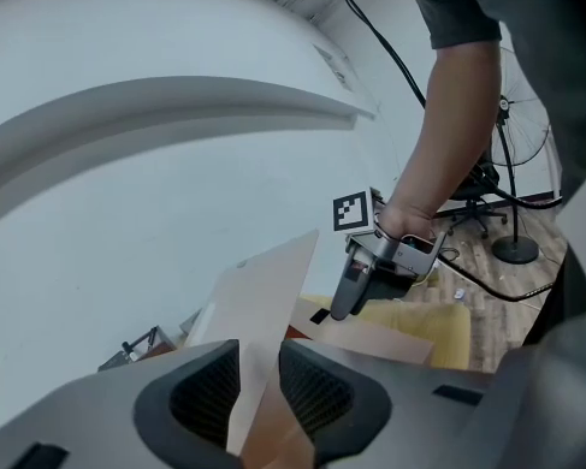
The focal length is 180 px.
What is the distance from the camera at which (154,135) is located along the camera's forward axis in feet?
1.526

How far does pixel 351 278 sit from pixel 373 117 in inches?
103.48

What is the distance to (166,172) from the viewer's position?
1.585 feet

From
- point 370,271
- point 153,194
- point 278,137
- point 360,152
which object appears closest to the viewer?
point 370,271

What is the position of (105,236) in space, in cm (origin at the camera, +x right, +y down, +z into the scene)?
(-49.5, -0.8, 33.2)

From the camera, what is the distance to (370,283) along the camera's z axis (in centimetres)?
26.6

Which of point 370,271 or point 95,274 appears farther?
point 95,274

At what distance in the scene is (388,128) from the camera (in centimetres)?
210.7

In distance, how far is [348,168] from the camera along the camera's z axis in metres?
1.415

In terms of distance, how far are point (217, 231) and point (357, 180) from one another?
4.263ft

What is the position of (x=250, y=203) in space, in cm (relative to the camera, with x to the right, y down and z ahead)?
(-16.3, -12.3, 69.9)

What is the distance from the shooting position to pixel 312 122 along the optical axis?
1.180 meters

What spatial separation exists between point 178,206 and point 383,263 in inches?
21.99

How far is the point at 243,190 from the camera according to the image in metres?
0.684

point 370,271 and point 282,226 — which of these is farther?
point 282,226

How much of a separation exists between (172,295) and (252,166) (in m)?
0.582

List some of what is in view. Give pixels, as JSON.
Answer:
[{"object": "cover", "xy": [270, 296]}]

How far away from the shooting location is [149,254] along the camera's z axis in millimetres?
414
